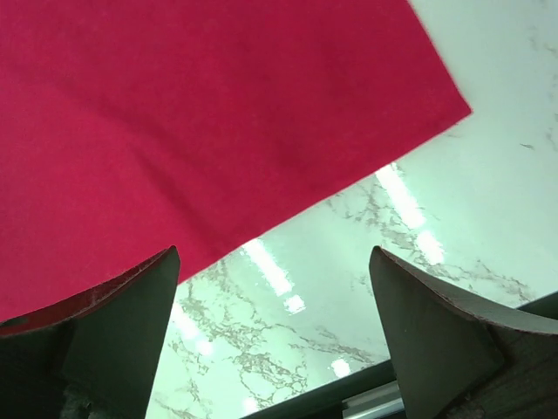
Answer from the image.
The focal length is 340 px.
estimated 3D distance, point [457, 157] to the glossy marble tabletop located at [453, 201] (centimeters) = 2.9
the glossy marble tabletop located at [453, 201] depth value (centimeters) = 22.6
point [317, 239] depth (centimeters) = 24.8
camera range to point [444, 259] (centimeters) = 23.9
